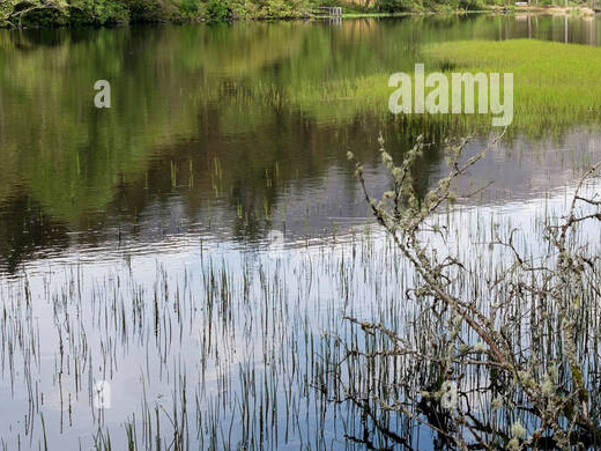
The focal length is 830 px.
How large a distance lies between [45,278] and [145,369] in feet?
13.8

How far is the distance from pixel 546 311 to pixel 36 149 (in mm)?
18613

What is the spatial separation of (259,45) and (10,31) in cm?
2199

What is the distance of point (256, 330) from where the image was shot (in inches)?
440

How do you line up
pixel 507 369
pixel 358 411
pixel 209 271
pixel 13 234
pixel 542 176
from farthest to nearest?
pixel 542 176
pixel 13 234
pixel 209 271
pixel 358 411
pixel 507 369

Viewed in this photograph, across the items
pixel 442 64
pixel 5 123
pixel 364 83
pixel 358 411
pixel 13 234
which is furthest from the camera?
pixel 442 64

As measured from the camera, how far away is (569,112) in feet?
91.0

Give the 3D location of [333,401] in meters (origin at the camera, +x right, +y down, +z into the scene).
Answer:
(0.39, 1.84, 9.09)

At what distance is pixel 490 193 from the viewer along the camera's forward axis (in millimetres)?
17987

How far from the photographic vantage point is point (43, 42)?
2301 inches

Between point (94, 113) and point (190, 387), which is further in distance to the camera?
point (94, 113)

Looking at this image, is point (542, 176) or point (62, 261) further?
point (542, 176)

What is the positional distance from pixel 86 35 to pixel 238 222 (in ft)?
178

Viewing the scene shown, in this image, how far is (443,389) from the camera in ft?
22.9

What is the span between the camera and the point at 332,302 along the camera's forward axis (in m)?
12.0

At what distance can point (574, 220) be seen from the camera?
850cm

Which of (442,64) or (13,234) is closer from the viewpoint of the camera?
(13,234)

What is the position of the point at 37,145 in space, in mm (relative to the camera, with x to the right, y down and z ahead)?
(-7105, -2315, 24674)

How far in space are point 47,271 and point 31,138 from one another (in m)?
12.4

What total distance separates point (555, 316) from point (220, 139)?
16.9 metres

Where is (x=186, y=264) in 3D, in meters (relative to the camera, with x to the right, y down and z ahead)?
(-1.77, 0.59, 14.23)

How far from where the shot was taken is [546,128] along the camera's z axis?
2541cm

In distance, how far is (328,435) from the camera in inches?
333
